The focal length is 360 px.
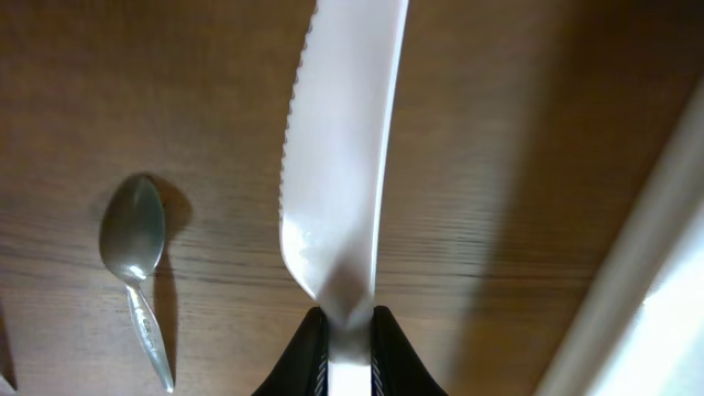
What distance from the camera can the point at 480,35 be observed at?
0.124m

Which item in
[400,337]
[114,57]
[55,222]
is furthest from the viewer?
[55,222]

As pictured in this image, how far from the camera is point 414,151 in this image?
0.464ft

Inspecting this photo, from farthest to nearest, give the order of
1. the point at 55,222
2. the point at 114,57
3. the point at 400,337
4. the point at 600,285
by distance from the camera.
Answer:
the point at 600,285, the point at 55,222, the point at 114,57, the point at 400,337

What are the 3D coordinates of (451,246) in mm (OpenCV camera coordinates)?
(45, 22, 162)

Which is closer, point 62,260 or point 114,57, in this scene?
point 114,57

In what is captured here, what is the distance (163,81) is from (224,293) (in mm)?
97

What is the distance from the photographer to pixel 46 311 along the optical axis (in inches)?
6.80

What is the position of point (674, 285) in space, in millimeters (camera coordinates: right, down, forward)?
(157, 42, 172)

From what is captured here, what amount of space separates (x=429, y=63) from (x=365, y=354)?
0.099 metres

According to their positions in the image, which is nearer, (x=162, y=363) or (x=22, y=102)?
(x=22, y=102)

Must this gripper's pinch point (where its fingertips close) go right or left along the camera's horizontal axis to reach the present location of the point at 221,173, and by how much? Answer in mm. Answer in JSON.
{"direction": "left", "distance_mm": 52}

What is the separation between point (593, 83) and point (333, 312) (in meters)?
0.126

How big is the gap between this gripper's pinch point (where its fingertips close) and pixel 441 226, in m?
0.077

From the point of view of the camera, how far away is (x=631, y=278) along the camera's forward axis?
170mm

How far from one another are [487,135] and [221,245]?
121 mm

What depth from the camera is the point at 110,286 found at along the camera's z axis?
0.548 ft

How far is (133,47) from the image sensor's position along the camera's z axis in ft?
0.401

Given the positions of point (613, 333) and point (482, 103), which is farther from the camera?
point (613, 333)

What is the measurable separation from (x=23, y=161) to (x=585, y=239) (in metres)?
0.239

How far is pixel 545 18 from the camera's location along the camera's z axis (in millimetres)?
122

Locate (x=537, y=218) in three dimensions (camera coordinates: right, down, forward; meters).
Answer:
(0.081, 0.009, 0.157)

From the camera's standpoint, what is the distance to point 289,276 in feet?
0.546

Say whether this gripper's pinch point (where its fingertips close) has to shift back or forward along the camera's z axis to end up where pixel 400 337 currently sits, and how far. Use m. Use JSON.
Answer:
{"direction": "back", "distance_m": 0.021}

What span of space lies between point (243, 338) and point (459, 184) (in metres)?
0.132

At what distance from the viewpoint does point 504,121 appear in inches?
5.40

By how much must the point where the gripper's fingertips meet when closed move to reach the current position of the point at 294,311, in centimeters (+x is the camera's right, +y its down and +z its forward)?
(-2.8, 2.2, 8.1)
